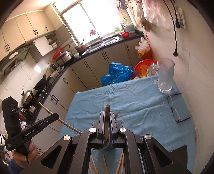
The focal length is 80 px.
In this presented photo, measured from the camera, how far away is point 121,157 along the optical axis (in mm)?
227

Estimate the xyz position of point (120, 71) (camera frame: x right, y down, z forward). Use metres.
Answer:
(0.144, -0.197, 0.756)

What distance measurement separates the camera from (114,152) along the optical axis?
10.07 inches

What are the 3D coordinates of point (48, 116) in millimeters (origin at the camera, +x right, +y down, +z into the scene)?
(-145, 62, 164)

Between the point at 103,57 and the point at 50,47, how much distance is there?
45.74 inches

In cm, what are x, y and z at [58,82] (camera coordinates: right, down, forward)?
(-75.0, -16.4, 114.5)

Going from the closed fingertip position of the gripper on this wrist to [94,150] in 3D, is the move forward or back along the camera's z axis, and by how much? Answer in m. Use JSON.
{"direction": "forward", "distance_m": 0.158}

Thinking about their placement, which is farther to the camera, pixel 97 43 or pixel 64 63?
pixel 97 43

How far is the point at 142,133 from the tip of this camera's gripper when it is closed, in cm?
22.8

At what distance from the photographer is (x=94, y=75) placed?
158.3 cm

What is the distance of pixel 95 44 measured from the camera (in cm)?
156.1

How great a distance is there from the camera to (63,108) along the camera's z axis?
1161 millimetres

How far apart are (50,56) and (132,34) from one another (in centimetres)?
183.4

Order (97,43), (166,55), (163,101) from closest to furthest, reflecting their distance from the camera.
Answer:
(163,101)
(166,55)
(97,43)

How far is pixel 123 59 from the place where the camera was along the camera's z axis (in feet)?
4.149

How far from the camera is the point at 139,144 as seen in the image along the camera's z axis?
0.061m

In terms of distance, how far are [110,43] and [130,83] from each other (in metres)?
0.953

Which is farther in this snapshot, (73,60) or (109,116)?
(73,60)

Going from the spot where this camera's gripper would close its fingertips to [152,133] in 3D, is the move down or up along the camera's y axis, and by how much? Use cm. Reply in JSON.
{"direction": "down", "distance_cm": 11.8}

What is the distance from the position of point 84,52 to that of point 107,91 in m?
1.347

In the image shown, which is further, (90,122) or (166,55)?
(166,55)

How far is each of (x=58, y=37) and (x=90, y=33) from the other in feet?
2.980

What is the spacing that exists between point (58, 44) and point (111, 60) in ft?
4.717

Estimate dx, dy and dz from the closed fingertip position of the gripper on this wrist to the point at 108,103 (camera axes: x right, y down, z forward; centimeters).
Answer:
(1.7, 2.2, 31.2)

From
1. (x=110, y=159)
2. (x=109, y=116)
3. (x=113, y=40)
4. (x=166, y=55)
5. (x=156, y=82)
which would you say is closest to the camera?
(x=109, y=116)

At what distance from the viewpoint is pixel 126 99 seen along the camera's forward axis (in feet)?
1.341

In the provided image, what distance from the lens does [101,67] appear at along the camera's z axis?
4.695 feet
